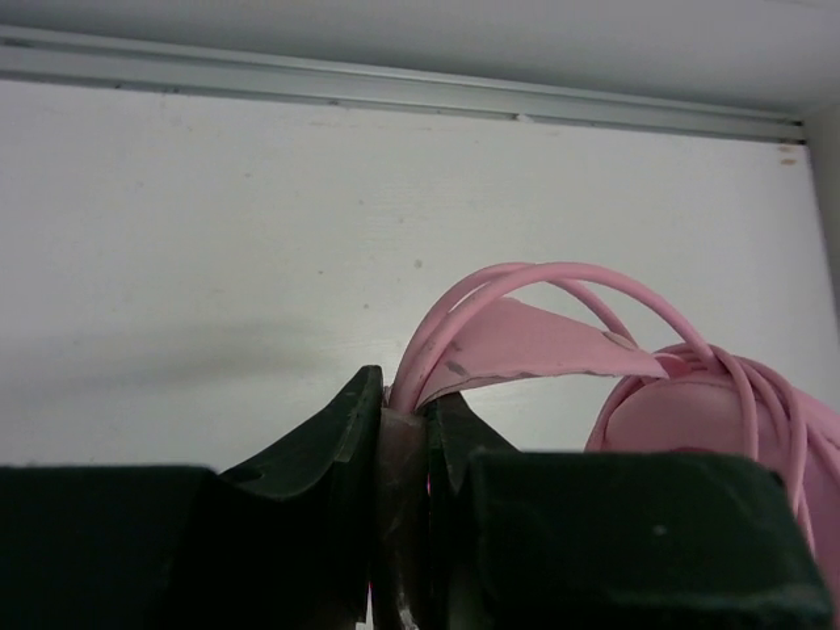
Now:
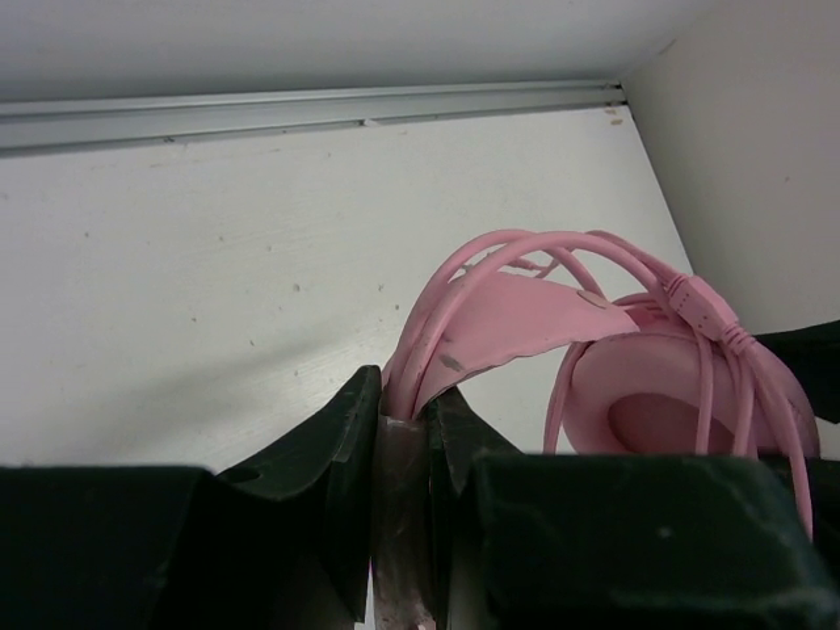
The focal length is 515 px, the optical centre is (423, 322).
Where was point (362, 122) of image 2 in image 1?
[516, 116]
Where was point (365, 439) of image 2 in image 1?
on the gripper
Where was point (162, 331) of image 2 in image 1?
[289, 276]
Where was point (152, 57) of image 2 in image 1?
[337, 23]
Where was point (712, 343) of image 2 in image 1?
moved
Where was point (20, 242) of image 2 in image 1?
[192, 171]
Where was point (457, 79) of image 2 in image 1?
[621, 89]
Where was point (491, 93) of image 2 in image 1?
[654, 109]
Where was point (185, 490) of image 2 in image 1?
on the gripper
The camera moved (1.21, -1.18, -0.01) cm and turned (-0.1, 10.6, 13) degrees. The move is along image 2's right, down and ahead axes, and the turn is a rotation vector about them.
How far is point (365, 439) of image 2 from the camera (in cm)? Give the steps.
In image 1: it moves with the camera, so can't triangulate
Estimated depth ≈ 9.9 cm
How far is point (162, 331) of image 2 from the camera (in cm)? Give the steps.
In image 1: (289, 276)
Lens distortion: small
Corrected for the turn = (289, 276) rotated by (0.1, -10.6, -13) degrees = (174, 317)
Disparity in y = 317 - 331 = -14 px
Pixels from centre = 317 - 322 = -5 px
Depth = (focal length × move down - pixels from centre × move ahead) / disparity = (515 × (-1.18) - (-5) × (-0.01)) / (-14) = (-607.7 - 0.05) / (-14) = -607.75 / (-14) = 43.4 cm
